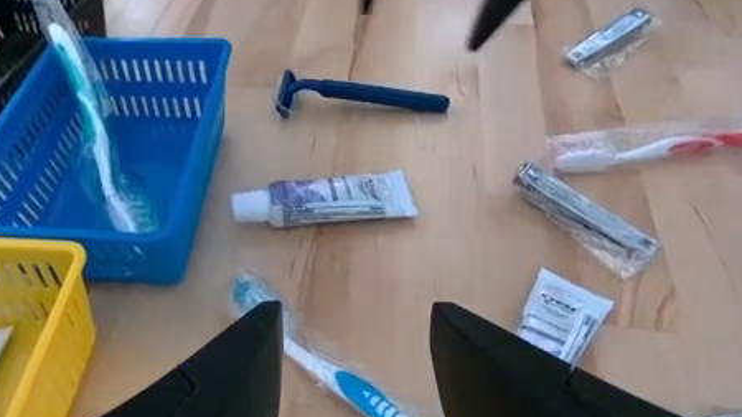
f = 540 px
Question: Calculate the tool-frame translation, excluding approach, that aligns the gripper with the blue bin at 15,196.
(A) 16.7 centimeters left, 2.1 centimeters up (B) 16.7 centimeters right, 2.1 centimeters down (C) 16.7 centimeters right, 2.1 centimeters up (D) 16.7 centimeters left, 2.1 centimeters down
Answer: (D)

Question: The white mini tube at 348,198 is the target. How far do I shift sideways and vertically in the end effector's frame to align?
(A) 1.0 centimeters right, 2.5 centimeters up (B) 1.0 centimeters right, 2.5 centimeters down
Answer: (B)

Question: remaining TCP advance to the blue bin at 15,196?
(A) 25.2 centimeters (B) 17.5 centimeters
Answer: (B)

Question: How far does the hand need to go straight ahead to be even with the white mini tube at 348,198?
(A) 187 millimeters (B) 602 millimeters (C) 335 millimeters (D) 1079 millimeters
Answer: (A)

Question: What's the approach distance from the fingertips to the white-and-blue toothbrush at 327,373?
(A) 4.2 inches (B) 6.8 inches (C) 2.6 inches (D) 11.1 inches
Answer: (A)

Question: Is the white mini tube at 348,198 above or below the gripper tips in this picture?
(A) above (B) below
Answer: (A)

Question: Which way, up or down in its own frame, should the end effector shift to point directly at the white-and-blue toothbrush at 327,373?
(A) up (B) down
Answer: (B)

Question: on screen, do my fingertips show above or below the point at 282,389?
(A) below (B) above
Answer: (B)

